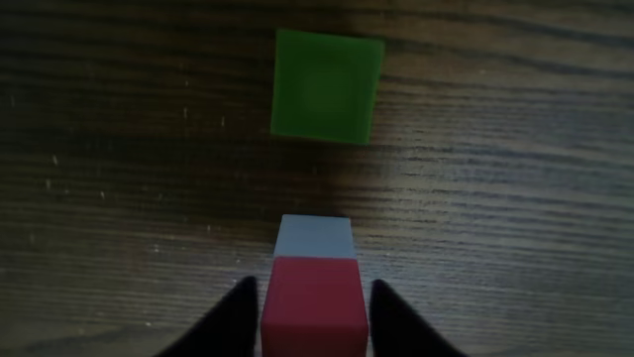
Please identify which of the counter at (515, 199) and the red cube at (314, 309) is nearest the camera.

The nearer one is the red cube.

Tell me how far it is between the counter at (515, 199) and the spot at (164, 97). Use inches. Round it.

The distance is about 5 in.

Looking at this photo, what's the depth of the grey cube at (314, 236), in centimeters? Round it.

Somewhere near 11 cm.

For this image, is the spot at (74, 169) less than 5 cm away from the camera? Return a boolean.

false

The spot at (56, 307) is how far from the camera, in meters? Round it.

Around 0.14 m.

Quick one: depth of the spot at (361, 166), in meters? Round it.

Maybe 0.11 m.

